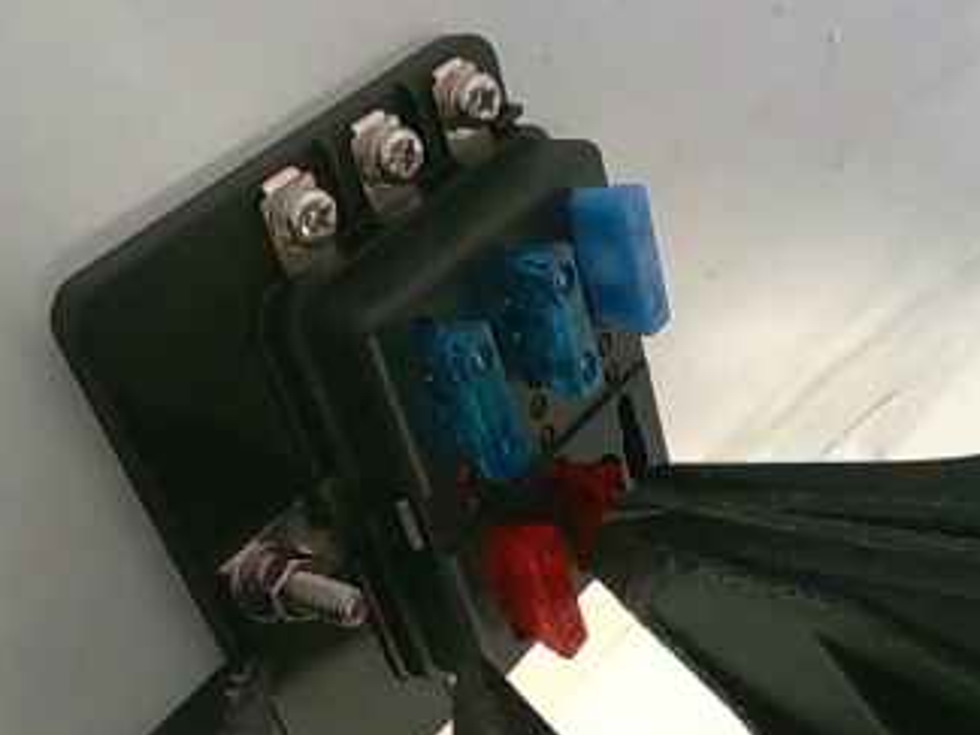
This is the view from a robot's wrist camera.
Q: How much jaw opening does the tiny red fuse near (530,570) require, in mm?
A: 10mm
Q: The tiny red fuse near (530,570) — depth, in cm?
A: 15cm
